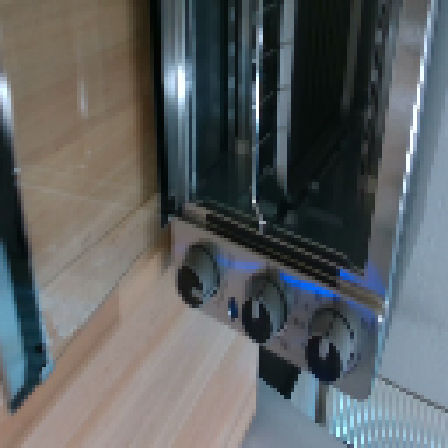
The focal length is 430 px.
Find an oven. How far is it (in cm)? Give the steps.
Pixel: (288, 131)
Endpoints: (162, 199), (404, 199)
Size in the image = 404 - 162 = 242 px
Actual size ≈ 20.4 cm
Depth = focal length × actual size / size in the image = 430 × 20.4 / 242 = 36.2 cm
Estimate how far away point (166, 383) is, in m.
0.486
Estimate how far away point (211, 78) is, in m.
0.412
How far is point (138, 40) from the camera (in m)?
0.350
